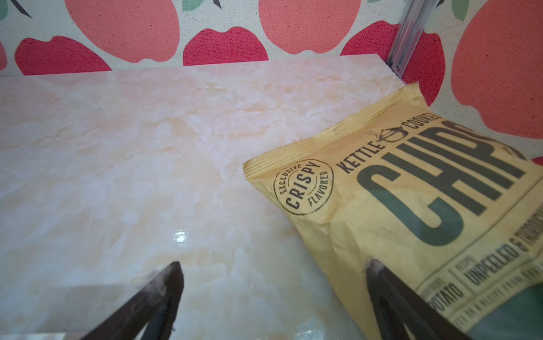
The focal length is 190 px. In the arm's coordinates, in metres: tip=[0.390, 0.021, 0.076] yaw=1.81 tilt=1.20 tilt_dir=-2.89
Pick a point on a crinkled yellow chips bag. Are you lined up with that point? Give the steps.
Crinkled yellow chips bag: at (411, 205)
Going straight down, the gripper lands at: (272, 301)
Error right in the picture ~ 0.077 m
Error up in the picture ~ 0.031 m
Picture right, in the arm's axes = (cos(yaw), sin(yaw)) = (cos(1.81), sin(1.81)) = (-0.237, 0.972)
Picture up, in the arm's axes = (-sin(yaw), cos(yaw)) = (-0.972, -0.237)
Move = error right * picture right + error up * picture up = 0.077 * (-0.237, 0.972) + 0.031 * (-0.972, -0.237) = (-0.048, 0.067) m
New position = tip + move = (0.390, 0.021) + (-0.048, 0.067) = (0.342, 0.088) m
Length of the move = sqrt((-0.048)**2 + 0.067**2) = 0.082 m
Lined up (within 0.02 m)? 0.082 >= 0.02, so no
